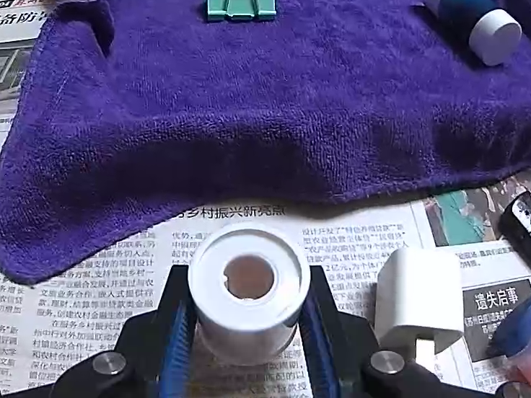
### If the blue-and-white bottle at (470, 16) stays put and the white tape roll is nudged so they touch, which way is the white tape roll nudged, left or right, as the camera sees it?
right

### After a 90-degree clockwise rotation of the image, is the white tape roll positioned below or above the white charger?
above

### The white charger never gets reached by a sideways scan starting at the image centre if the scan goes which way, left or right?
left

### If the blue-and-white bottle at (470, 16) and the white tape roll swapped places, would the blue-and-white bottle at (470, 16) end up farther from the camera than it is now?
no

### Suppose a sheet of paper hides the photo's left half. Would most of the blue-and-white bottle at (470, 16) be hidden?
no

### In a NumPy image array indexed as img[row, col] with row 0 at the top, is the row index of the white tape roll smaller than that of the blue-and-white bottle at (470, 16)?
no

